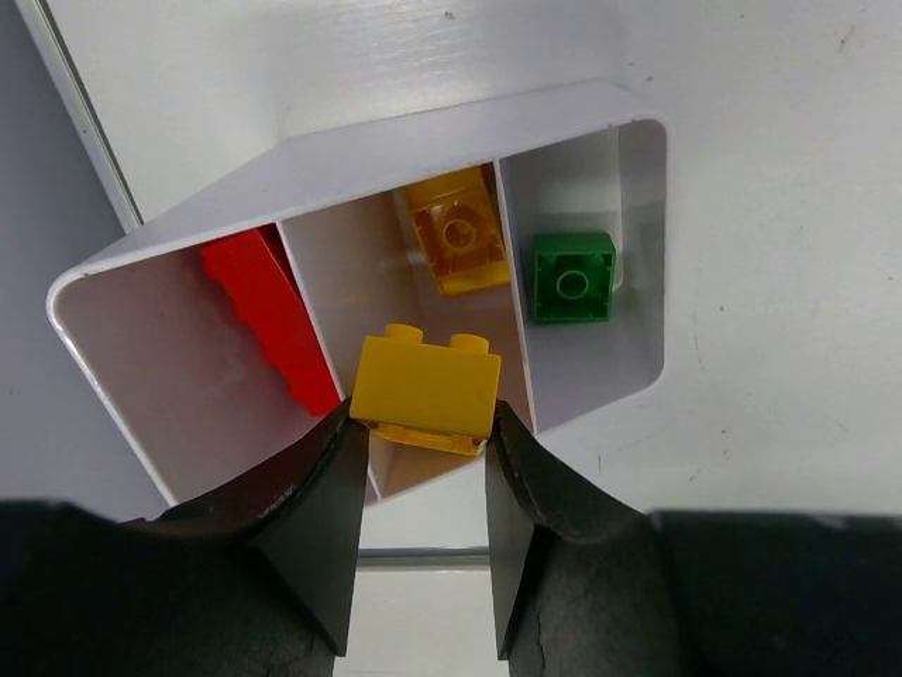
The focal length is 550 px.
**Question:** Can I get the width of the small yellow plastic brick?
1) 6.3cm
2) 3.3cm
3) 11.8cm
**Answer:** 2) 3.3cm

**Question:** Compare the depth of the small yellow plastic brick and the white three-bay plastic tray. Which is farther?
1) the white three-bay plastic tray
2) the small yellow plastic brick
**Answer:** 1) the white three-bay plastic tray

